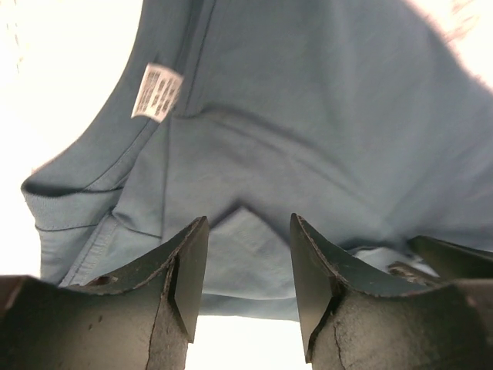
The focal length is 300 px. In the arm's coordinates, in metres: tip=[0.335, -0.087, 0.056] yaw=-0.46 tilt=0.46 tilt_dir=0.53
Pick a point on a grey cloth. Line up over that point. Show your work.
Grey cloth: pixel (331, 112)
Going straight down, the gripper lands at: (228, 181)
Gap right in the picture ~ 0.064 m
Gap up in the picture ~ 0.040 m
Picture right, in the arm's axes = (cos(yaw), sin(yaw)) = (cos(-0.46), sin(-0.46)) = (0.896, -0.444)
Picture up, in the arm's axes = (-sin(yaw), cos(yaw)) = (0.444, 0.896)
Move = gap right * picture right + gap up * picture up = 0.064 * (0.896, -0.444) + 0.040 * (0.444, 0.896) = (0.075, 0.007) m
New position = tip + move = (0.335, -0.087) + (0.075, 0.007) = (0.410, -0.080) m
Distance to move = sqrt(0.075**2 + 0.007**2) = 0.075 m
Lined up before the move (within 0.02 m)? 0.075 >= 0.02, so no
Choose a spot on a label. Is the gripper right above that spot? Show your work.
Label: pixel (162, 82)
Going straight down, the gripper lands at: (228, 181)
Gap right in the picture ~ -0.033 m
Gap up in the picture ~ 0.062 m
Picture right, in the arm's axes = (cos(yaw), sin(yaw)) = (cos(-0.46), sin(-0.46)) = (0.896, -0.444)
Picture up, in the arm's axes = (-sin(yaw), cos(yaw)) = (0.444, 0.896)
Move = gap right * picture right + gap up * picture up = -0.033 * (0.896, -0.444) + 0.062 * (0.444, 0.896) = (-0.002, 0.070) m
New position = tip + move = (0.335, -0.087) + (-0.002, 0.070) = (0.333, -0.017) m
Distance to move = sqrt((-0.002)**2 + 0.070**2) = 0.070 m
Lined up (within 0.02 m)? 0.070 >= 0.02, so no
